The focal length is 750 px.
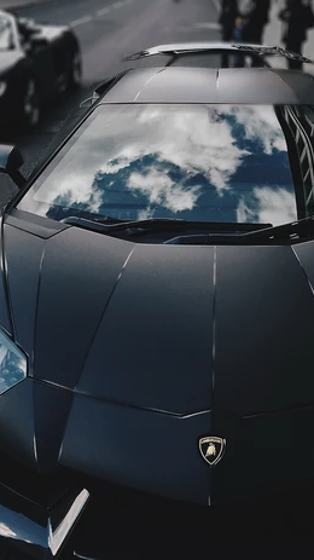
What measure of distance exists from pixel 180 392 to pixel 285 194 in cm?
108

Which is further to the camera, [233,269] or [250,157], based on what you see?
[250,157]

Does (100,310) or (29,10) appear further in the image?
(29,10)

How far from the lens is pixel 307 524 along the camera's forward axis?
1.94 meters

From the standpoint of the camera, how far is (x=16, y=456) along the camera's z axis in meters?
2.04

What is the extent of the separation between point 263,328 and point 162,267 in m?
0.41

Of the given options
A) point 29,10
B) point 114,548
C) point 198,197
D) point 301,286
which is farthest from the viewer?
point 29,10

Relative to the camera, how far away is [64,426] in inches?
79.4

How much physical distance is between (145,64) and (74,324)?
183 centimetres

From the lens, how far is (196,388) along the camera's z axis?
80.0 inches

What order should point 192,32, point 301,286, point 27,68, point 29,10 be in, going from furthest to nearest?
point 29,10 → point 192,32 → point 27,68 → point 301,286

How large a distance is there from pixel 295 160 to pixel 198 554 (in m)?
1.60

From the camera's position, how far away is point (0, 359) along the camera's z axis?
7.34 ft

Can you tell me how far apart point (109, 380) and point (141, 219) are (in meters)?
0.83

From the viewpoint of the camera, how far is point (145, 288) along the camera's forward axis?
7.71 ft

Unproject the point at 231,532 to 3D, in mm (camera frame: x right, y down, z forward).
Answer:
(186, 631, 1922)

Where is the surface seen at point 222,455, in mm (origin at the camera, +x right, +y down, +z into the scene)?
(164, 436, 1905)

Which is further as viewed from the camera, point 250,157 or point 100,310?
point 250,157

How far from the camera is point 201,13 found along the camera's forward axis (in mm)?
29646

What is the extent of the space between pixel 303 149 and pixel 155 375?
135 centimetres

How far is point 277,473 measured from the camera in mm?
1886

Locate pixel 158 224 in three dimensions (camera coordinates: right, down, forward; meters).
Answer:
(0.01, -0.20, 2.70)

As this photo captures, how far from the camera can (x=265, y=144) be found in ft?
9.87
